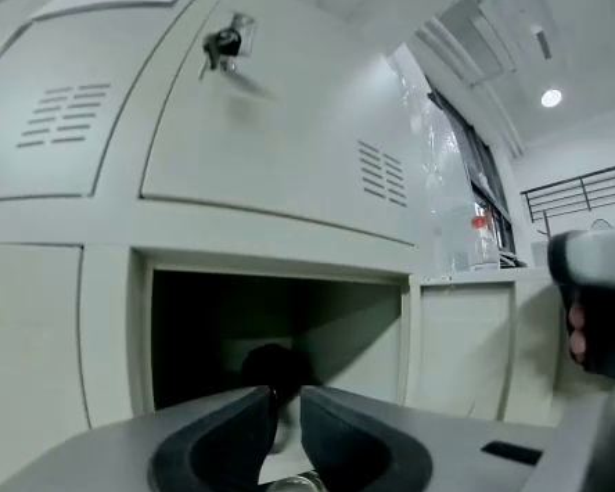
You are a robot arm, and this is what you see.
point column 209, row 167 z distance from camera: 131 millimetres
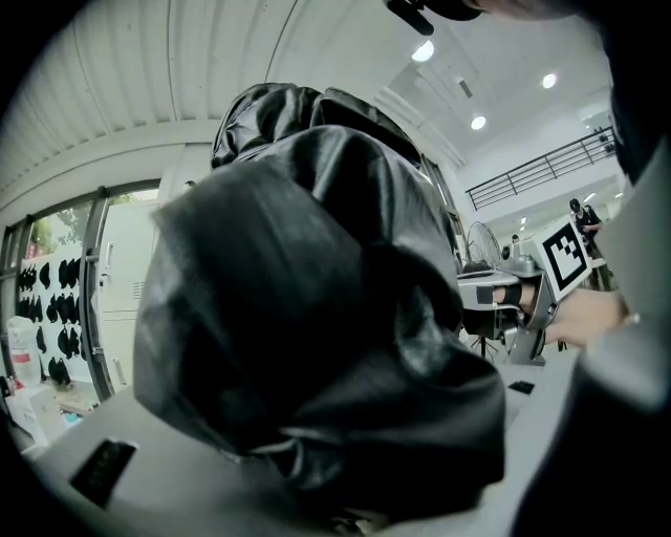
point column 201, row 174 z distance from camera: 870 millimetres
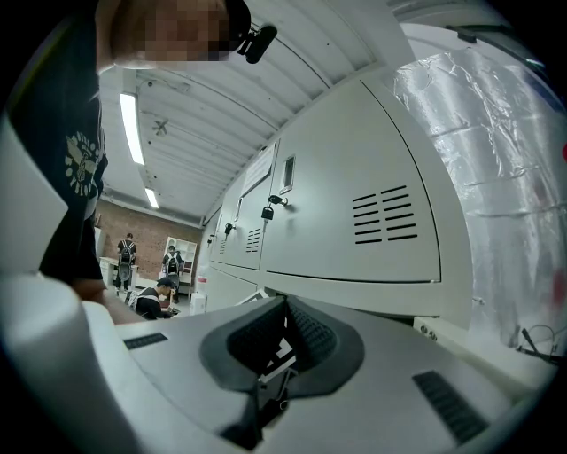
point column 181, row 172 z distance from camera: 2039 millimetres
